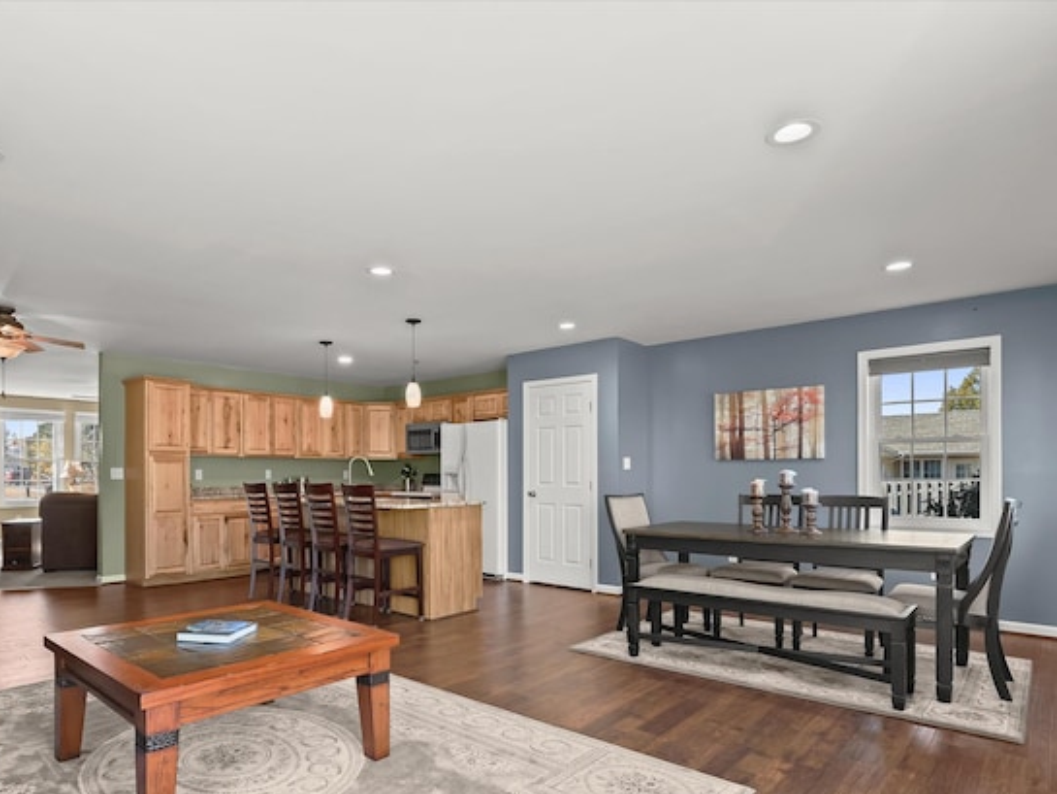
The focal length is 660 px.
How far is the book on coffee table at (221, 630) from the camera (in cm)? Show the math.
Endpoints: (176, 632), (255, 632)
Actual size ≈ 31.1 cm
Size in pixels = 255 - 176 = 79 px
Distance = focal length * actual size / size in pixels = 660 * 31.1 / 79 = 259.8 cm
